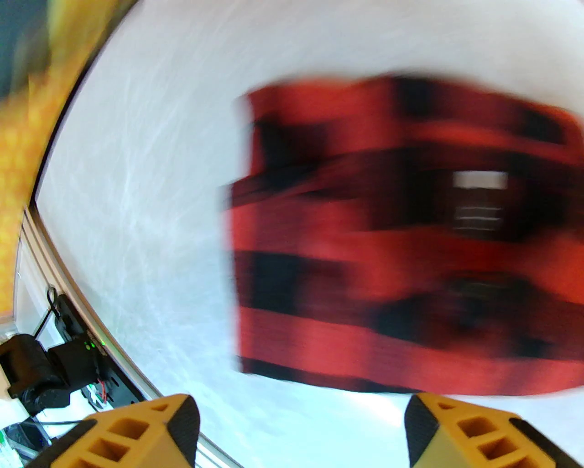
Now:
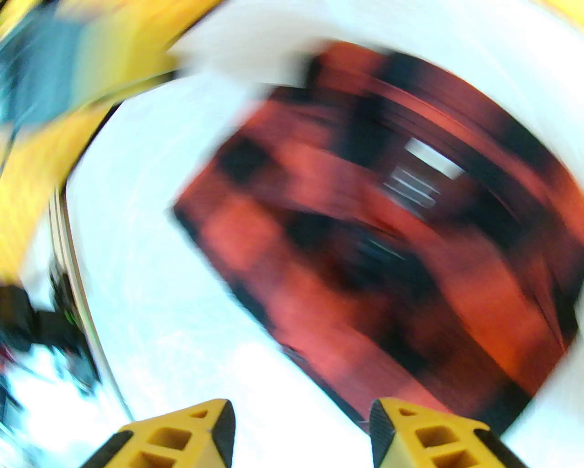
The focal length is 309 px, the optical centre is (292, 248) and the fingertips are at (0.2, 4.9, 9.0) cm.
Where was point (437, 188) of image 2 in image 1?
[498, 206]
